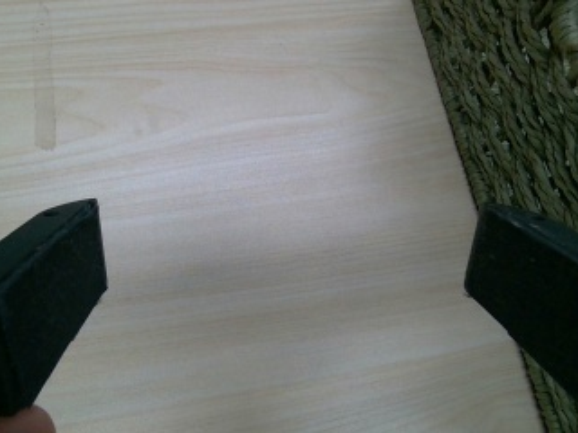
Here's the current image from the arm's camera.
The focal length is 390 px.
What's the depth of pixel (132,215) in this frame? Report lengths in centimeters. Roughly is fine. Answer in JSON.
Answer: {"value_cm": 17}
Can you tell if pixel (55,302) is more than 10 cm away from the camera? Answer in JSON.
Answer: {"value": false}
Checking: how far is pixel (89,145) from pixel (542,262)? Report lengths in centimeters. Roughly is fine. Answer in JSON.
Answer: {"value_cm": 18}
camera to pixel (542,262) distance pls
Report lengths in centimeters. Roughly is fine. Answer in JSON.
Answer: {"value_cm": 8}
